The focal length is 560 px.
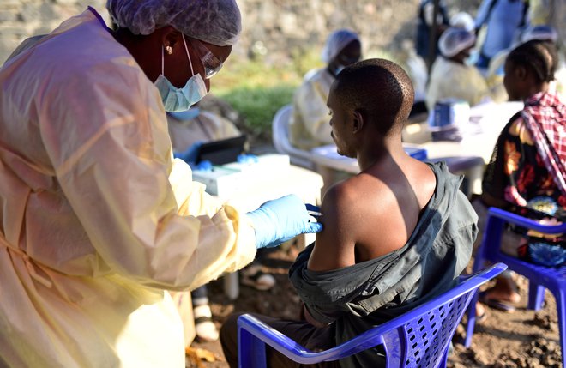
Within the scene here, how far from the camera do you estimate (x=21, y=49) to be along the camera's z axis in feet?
4.92

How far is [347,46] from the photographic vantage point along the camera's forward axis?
4.46 metres

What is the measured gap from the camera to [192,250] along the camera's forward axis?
1.27m

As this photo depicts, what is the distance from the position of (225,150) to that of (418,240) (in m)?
1.40

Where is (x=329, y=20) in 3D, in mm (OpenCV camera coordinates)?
(918, -3216, 10992)

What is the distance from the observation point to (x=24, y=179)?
4.31 feet

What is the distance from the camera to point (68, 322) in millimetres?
1397

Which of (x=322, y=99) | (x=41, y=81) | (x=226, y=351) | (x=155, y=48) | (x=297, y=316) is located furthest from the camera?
(x=322, y=99)

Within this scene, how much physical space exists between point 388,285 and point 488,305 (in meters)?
2.00

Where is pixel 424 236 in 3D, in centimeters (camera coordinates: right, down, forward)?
(43, 16, 170)

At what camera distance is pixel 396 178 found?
1.72m

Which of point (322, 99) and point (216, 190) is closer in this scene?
point (216, 190)

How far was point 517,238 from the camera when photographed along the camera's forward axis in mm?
2797

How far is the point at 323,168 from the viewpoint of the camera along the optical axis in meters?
3.38

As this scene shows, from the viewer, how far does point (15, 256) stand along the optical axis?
1388 mm

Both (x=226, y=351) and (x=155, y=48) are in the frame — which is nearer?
(x=155, y=48)

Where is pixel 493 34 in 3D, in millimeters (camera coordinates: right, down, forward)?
(2970, -2105, 7898)

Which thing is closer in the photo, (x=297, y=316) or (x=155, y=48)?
(x=155, y=48)

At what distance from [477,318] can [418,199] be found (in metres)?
1.78

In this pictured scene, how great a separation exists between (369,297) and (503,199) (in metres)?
1.49

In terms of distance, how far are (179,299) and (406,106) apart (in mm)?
1582

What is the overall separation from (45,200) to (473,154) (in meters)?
2.66

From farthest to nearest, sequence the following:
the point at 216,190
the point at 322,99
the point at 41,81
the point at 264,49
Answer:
the point at 264,49
the point at 322,99
the point at 216,190
the point at 41,81
